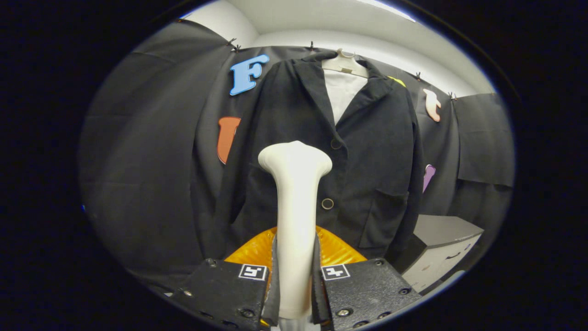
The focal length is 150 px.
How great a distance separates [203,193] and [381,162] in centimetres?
87.2

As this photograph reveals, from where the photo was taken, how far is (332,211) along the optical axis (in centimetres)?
26.0

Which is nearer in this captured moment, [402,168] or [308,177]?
[308,177]

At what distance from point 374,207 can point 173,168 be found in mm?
840

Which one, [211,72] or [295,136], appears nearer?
[295,136]

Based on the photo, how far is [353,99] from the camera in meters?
0.270

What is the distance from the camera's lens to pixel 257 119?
0.985ft

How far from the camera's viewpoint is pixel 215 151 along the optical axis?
2.261 feet

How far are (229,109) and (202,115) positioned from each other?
163mm

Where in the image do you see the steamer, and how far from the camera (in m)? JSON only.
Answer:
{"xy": [295, 202], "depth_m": 0.122}

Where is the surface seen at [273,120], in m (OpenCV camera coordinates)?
(-0.050, -0.109, 0.282)

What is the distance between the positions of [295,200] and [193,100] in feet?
2.622

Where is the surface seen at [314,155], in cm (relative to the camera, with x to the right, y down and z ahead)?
(1.7, -1.5, 15.9)

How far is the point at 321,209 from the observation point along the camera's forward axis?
0.262m

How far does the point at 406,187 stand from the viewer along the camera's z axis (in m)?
0.259

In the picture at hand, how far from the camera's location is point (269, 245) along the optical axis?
3.89 inches

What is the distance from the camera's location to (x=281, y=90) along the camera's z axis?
0.285 m

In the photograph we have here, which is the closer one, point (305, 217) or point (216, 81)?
point (305, 217)

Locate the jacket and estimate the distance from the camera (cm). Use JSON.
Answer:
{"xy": [367, 151], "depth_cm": 26.9}
